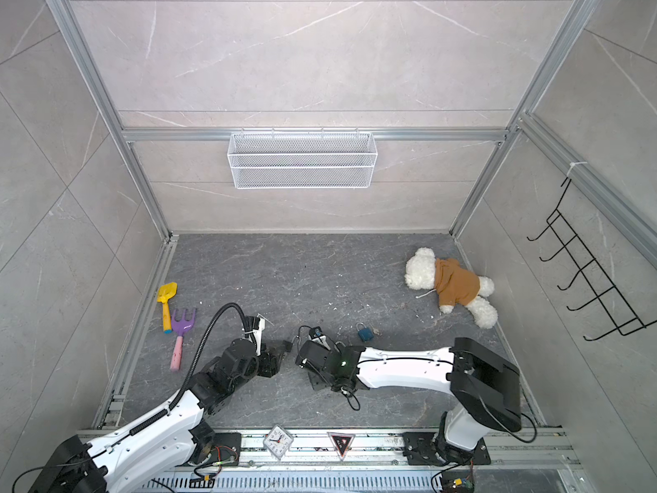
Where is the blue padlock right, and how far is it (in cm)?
(366, 334), 94.4 cm
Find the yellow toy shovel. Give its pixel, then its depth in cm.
(167, 291), 103.3 cm
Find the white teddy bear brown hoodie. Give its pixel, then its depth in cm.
(454, 284), 97.8 cm
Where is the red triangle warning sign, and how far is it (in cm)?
(341, 441), 75.3 cm
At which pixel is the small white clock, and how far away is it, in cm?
(278, 441), 74.6 cm
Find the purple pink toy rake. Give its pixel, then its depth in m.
(185, 325), 0.957 m
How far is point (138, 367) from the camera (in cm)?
89.2
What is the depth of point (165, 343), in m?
0.934
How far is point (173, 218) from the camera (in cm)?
122.2
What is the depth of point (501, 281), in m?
1.021
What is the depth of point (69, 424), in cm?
75.7
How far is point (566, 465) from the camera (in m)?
0.727
